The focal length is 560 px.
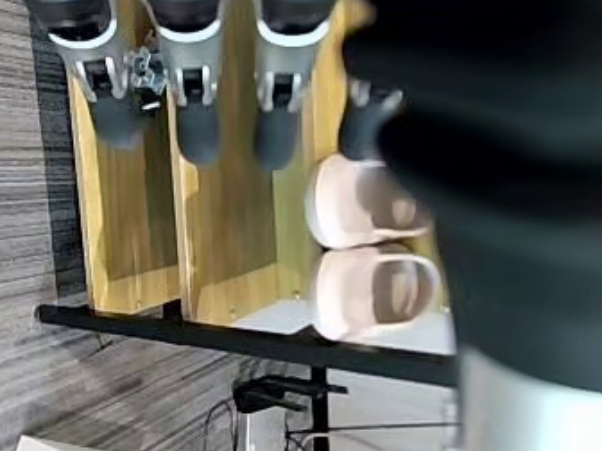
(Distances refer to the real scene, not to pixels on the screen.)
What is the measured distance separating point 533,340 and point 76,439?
870mm

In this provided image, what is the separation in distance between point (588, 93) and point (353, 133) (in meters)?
0.100

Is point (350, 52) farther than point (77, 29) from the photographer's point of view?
No

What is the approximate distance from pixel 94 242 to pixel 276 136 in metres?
0.610

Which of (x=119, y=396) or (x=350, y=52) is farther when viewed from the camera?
(x=119, y=396)

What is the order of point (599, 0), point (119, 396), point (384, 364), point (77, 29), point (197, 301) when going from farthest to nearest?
point (119, 396), point (197, 301), point (384, 364), point (77, 29), point (599, 0)

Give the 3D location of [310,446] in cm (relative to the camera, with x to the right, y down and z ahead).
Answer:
(2.9, 56.8, 142.4)

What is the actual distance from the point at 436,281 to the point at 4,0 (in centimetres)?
63.2

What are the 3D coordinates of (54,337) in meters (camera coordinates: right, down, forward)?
(-0.343, 0.158, 0.773)

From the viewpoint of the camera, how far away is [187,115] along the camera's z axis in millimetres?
170

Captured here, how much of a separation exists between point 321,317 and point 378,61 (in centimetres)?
46.1

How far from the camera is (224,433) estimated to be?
1.118 m

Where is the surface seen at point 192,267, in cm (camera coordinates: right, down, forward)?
(-12.3, 4.9, 63.7)

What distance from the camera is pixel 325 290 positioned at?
0.518m

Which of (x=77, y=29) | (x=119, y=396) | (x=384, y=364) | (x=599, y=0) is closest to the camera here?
(x=599, y=0)

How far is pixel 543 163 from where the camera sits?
0.057 meters

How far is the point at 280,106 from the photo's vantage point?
155mm

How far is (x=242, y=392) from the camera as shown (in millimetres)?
1155

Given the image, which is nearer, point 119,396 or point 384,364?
point 384,364

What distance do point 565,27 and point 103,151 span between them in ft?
2.417

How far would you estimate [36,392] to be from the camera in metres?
0.747

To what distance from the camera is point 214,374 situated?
108.4 centimetres

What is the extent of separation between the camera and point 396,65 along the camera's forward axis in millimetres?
64
